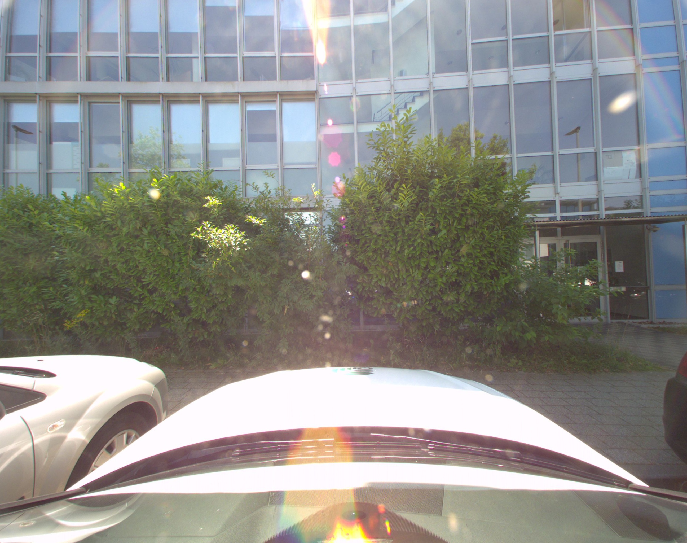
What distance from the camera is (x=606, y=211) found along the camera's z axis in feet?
25.0

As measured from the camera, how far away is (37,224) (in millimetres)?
4718

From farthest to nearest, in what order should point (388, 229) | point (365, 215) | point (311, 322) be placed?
point (311, 322) > point (365, 215) > point (388, 229)

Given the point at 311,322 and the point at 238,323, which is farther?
the point at 311,322

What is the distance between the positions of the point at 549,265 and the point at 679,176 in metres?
7.63

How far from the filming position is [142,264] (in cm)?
393

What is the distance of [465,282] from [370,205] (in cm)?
185

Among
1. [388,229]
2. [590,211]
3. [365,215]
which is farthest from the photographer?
[590,211]

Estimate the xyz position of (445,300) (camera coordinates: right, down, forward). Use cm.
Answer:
(155, 48, 409)

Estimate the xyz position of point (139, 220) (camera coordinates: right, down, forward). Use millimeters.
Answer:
(-3157, -744, 3886)

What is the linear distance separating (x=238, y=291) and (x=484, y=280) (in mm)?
4020

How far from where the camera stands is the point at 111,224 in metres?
3.95

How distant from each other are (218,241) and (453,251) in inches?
130

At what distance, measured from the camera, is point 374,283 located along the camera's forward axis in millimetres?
4052

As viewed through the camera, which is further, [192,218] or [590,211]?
[590,211]

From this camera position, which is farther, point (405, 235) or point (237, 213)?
point (237, 213)

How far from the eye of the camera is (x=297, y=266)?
4.29 metres

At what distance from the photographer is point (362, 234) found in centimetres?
411

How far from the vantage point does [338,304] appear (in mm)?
4151

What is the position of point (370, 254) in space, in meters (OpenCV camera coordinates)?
(0.34, -0.23, 3.82)

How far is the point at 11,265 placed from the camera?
427 centimetres

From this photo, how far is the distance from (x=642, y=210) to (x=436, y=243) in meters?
8.47

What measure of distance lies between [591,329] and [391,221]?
373 centimetres
